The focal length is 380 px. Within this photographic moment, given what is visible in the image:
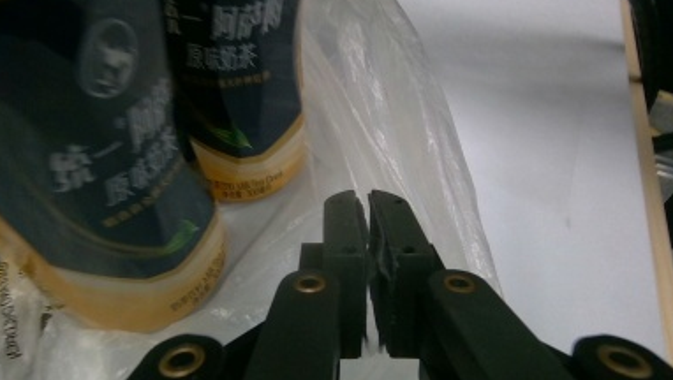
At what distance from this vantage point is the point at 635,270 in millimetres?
168

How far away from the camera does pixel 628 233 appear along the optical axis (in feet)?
0.590

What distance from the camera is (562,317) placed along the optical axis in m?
0.150

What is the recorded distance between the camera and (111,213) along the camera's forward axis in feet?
0.263

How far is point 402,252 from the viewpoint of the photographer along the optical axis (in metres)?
0.078

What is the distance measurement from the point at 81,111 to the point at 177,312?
0.079m

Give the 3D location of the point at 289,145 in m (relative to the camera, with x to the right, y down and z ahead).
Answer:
(-0.018, -0.018, 0.150)

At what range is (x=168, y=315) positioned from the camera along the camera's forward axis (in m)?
0.118

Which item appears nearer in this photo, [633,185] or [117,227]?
[117,227]

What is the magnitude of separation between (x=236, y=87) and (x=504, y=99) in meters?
0.171

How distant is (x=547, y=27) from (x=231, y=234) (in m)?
0.274

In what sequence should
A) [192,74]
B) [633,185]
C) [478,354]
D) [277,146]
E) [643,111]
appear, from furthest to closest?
[643,111]
[633,185]
[277,146]
[192,74]
[478,354]

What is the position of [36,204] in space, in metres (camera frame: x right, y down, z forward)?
(-0.056, 0.003, 0.069)

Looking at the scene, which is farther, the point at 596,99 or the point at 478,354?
the point at 596,99

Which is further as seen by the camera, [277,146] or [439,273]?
[277,146]

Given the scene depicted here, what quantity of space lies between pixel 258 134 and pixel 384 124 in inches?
3.30

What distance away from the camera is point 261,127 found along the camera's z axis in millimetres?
132

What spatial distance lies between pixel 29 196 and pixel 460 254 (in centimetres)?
14.6

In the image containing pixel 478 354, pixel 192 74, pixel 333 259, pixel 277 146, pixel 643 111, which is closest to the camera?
pixel 478 354

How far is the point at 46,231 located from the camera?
0.076 metres

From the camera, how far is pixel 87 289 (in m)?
0.095

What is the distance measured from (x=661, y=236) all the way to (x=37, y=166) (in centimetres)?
23.6

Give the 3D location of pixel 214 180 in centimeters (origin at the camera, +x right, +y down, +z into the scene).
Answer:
(-4.7, -0.4, 14.5)
